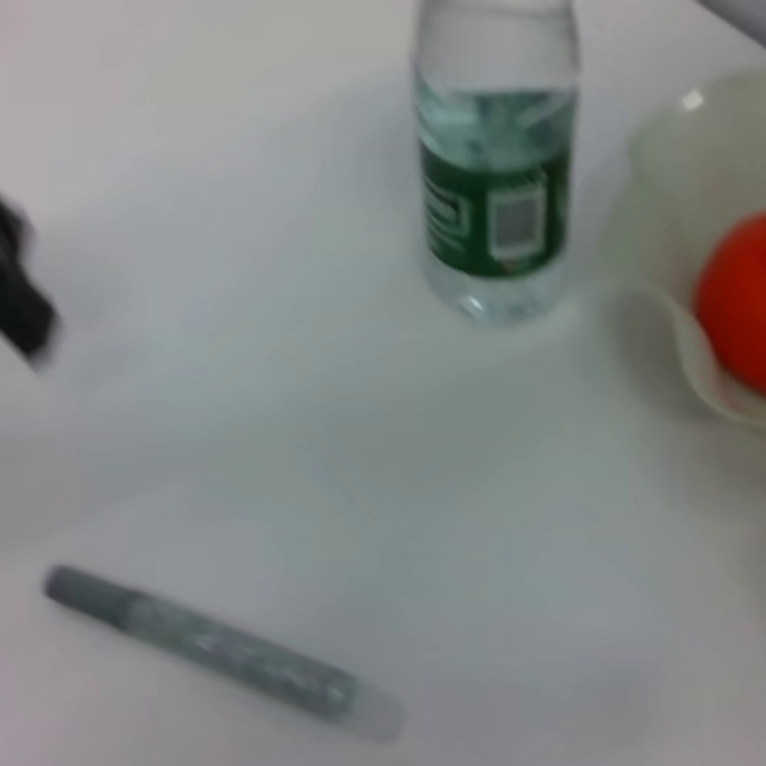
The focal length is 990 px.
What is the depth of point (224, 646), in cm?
32.5
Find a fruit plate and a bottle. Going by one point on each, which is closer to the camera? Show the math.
Fruit plate: at (760, 140), depth ≈ 42.6 cm
Bottle: at (496, 61), depth ≈ 33.2 cm
Compare the depths: 33.2 < 42.6
Closer: bottle
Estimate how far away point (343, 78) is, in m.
0.535
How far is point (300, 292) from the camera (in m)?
0.438
